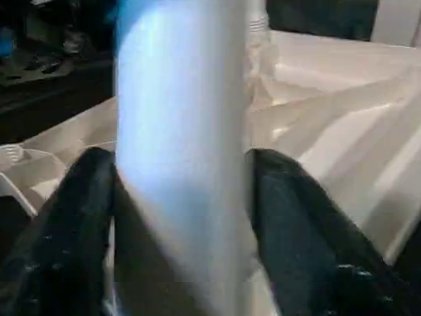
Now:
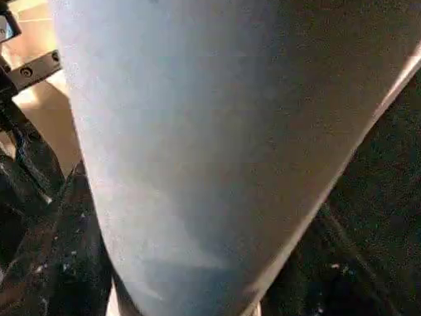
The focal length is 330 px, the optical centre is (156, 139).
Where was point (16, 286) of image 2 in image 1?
on the gripper
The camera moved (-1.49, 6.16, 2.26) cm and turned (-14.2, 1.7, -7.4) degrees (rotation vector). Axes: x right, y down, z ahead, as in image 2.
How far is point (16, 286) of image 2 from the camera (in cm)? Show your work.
Match in image 1: it moves with the camera, so can't triangulate
Depth by eye ≈ 6.4 cm
